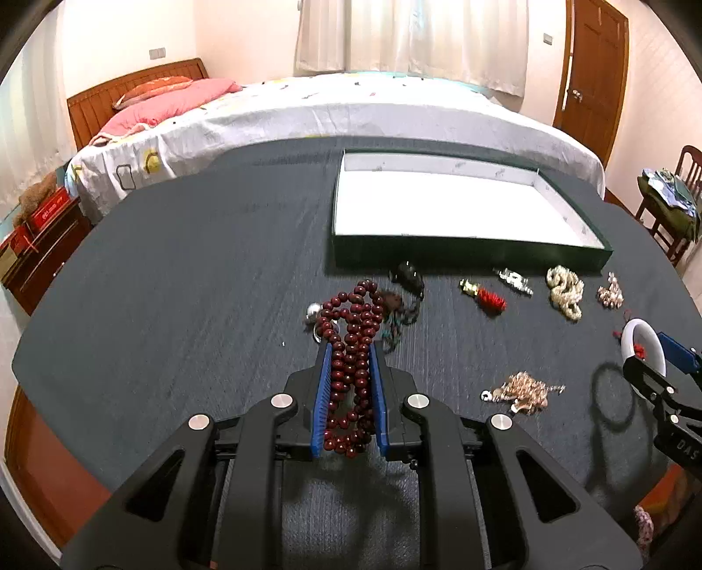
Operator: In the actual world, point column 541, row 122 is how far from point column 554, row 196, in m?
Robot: I get 2.09 m.
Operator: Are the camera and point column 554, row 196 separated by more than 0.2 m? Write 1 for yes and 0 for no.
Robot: 1
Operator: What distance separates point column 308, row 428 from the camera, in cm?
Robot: Maybe 7 cm.
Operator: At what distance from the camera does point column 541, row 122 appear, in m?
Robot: It's roughly 1.51 m from the lens.
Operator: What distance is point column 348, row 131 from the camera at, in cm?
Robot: Roughly 57 cm from the viewpoint.
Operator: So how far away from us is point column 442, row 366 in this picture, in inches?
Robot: Looks like 7 in.
